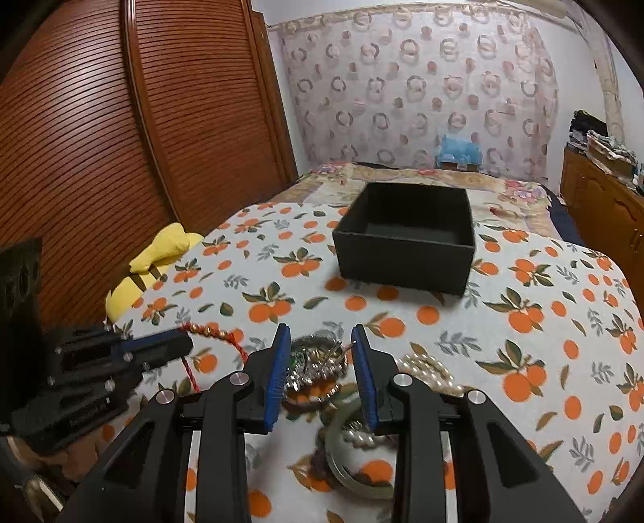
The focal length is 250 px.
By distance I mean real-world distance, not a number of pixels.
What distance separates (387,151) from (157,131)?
1.78 m

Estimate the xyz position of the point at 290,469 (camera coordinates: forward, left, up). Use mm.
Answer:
(123, 19, -129)

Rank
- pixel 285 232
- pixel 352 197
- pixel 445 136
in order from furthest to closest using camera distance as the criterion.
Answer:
pixel 445 136, pixel 352 197, pixel 285 232

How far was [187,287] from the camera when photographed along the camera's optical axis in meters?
0.30

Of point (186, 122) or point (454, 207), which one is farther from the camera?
point (186, 122)

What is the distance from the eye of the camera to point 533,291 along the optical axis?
0.18 metres

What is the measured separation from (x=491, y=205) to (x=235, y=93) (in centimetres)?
128.1

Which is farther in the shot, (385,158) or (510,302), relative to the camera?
(385,158)

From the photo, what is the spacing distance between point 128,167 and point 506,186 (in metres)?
1.69

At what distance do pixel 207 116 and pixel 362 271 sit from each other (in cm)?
101.8

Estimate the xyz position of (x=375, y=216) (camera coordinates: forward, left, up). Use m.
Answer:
(0.317, -0.072, 0.073)

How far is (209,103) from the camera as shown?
80.3 cm

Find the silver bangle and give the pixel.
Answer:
(317,362)

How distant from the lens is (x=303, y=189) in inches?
46.42

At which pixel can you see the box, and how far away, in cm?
[407, 257], 20.5 cm

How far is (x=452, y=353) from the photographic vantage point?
16.6 centimetres

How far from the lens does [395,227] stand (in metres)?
0.31

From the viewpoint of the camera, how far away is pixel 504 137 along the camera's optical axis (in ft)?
4.29

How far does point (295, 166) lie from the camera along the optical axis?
2283 mm
